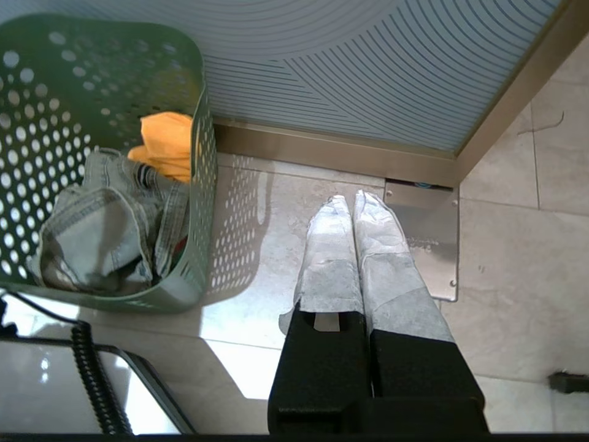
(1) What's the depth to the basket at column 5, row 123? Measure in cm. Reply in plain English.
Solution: Around 57.2 centimeters.
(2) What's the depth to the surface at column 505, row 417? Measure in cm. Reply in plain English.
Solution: Around 69.7 centimeters.
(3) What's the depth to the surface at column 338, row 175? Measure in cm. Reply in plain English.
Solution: Around 82.0 centimeters.
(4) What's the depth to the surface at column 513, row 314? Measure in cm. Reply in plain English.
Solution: Around 75.4 centimeters.
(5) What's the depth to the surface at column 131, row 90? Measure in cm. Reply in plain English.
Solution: Around 65.5 centimeters.
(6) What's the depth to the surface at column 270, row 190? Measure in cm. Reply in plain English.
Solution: Around 80.1 centimeters.
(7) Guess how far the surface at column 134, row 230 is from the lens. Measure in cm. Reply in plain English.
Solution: I'd say 61.7 centimeters.
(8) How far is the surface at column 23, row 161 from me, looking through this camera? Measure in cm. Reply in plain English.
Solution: The surface at column 23, row 161 sits about 60.7 centimeters away.
